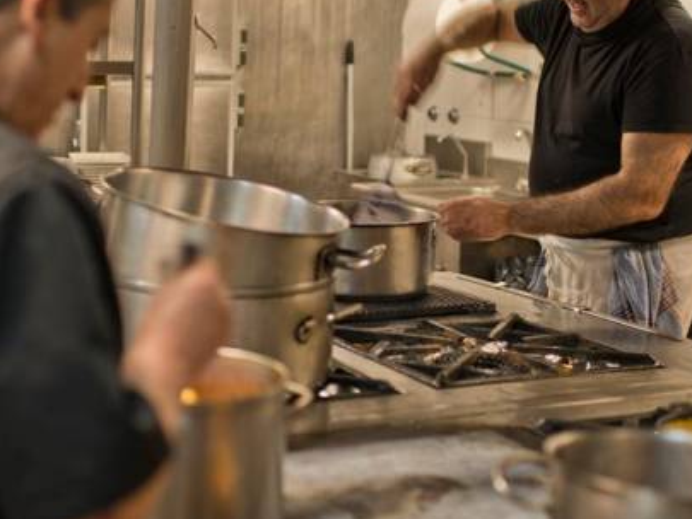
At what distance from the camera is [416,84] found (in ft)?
12.3

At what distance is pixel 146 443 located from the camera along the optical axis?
1.21 m

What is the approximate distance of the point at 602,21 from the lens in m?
3.45

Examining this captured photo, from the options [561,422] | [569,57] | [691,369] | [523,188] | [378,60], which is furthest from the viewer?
[378,60]

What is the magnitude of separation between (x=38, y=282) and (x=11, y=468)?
0.16m

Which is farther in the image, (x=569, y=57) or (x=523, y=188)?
(x=523, y=188)

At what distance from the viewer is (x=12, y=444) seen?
1161mm

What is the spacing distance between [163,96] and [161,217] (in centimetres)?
99

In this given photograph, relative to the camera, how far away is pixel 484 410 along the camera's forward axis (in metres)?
2.21

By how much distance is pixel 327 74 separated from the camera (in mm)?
6618

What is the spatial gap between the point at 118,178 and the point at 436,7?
13.0 feet

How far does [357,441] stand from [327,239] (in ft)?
1.00

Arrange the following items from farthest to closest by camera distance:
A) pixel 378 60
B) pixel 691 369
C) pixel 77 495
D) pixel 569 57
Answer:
1. pixel 378 60
2. pixel 569 57
3. pixel 691 369
4. pixel 77 495

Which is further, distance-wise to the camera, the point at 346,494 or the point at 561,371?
the point at 561,371

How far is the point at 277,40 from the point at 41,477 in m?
5.45

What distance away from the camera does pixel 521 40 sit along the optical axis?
3.93m

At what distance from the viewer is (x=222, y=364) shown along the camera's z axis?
169cm

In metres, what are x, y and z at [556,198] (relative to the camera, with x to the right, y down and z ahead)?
(0.49, -0.14, 3.29)

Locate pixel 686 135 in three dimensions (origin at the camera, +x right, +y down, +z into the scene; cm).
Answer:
(78, -28, 328)

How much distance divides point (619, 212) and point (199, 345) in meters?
2.08

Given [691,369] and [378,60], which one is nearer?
[691,369]

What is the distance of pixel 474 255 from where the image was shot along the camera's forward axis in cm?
519

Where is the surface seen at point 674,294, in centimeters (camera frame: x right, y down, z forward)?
(79, 8, 341)
